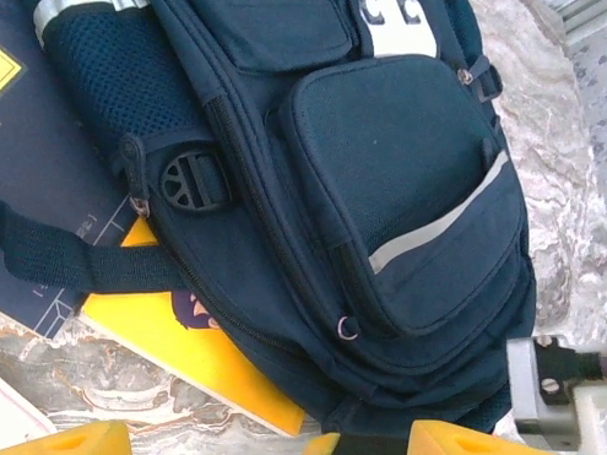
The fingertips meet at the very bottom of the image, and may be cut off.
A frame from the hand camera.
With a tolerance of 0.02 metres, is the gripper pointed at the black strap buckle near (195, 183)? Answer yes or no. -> No.
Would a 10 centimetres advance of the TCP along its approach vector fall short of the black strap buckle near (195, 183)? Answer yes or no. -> Yes.
